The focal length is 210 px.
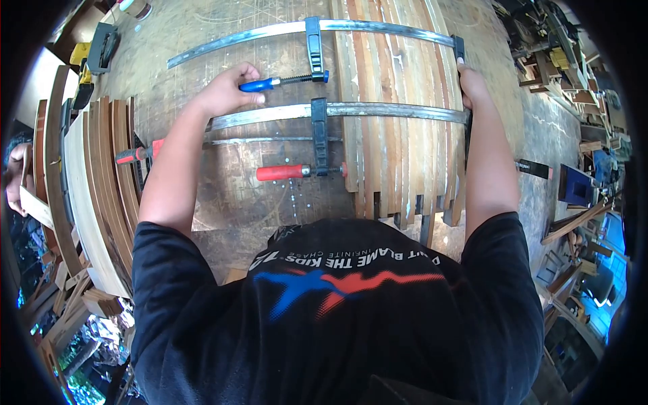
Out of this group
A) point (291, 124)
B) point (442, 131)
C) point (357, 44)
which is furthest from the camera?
point (291, 124)

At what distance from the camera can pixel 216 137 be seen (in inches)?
17.28

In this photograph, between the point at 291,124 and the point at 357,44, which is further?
the point at 291,124

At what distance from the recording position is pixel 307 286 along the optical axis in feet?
0.739

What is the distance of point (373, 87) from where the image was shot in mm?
336

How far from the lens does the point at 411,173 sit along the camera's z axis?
387 mm

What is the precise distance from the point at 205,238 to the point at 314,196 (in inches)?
51.65

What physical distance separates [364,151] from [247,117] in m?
0.230

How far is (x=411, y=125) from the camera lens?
358mm

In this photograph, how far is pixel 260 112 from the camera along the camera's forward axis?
1.128 feet

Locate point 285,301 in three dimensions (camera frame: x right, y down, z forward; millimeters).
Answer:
(-35, 95, 199)

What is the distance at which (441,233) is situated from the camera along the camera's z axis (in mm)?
1506

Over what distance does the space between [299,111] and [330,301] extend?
308mm

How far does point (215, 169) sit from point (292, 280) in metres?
0.371

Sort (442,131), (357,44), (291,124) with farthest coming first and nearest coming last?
(291,124) > (442,131) > (357,44)

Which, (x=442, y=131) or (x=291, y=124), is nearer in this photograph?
(x=442, y=131)

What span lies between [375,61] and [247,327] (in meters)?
0.464

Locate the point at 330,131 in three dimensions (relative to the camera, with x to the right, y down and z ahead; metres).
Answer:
(0.026, -0.175, 0.442)

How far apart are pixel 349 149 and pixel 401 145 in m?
0.105

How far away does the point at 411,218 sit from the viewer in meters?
0.414

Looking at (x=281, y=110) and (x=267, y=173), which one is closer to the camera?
(x=281, y=110)

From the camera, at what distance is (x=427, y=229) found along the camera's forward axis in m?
0.430

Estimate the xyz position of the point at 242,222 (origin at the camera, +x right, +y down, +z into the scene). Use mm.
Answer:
(-195, 34, 505)
